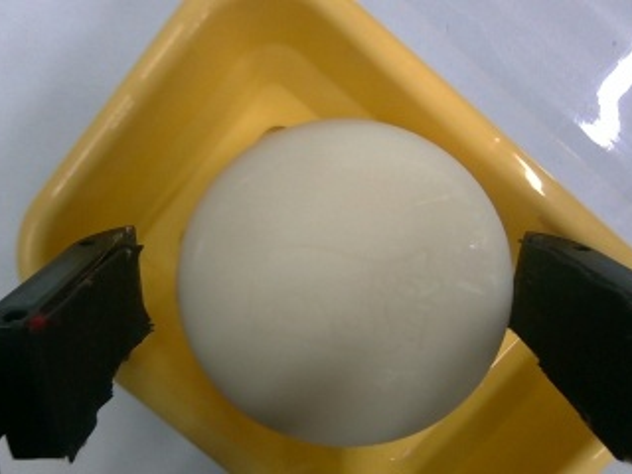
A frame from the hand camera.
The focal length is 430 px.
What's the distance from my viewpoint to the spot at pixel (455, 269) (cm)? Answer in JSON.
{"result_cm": 7.0}
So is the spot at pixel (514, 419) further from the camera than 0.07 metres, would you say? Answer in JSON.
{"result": true}
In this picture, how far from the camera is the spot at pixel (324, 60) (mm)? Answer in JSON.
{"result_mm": 94}
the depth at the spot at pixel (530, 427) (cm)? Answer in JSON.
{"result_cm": 10.7}
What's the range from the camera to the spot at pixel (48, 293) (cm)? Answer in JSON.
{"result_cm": 5.9}
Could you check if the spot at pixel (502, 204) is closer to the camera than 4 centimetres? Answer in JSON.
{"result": false}
